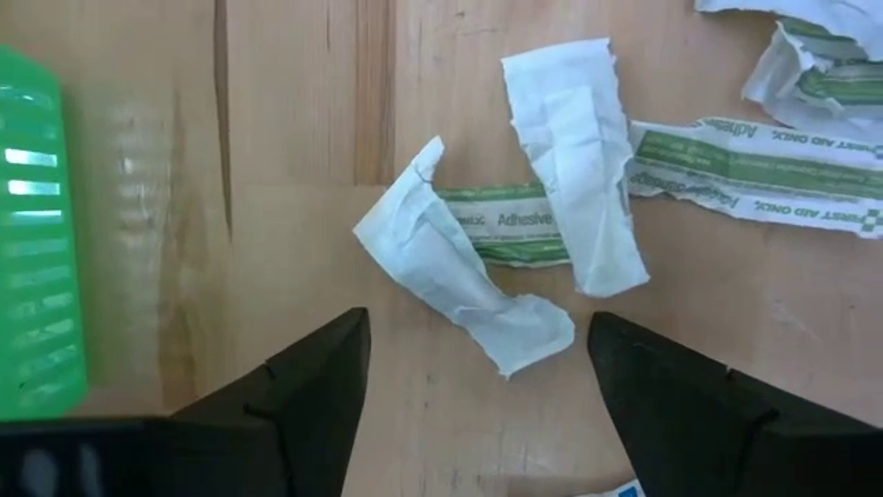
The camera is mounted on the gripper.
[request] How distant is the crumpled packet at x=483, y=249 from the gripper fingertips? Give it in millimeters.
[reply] 20
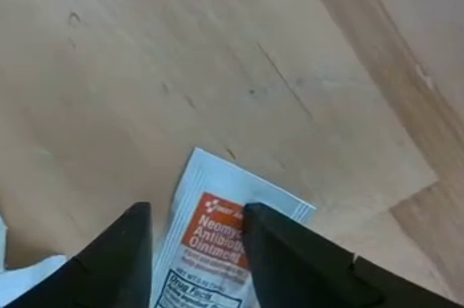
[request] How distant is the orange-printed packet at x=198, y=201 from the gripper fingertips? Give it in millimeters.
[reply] 25
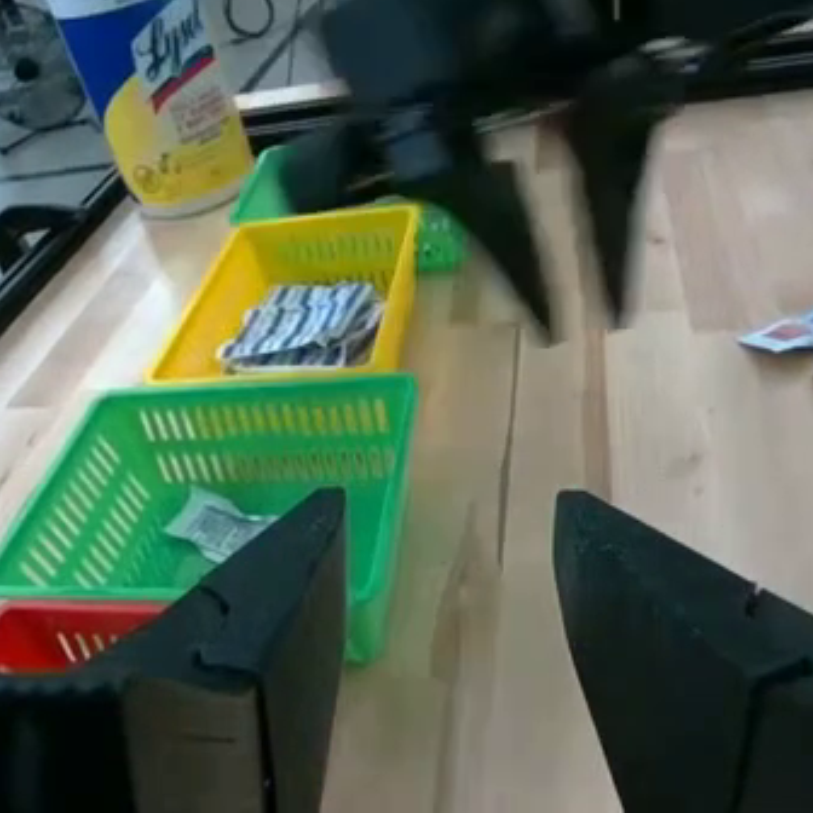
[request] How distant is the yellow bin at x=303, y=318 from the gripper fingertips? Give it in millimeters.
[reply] 330
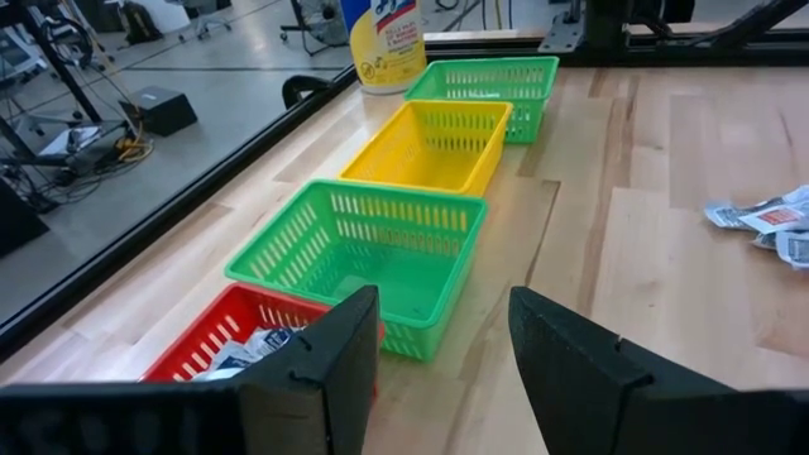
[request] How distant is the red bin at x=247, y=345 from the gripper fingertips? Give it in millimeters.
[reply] 160
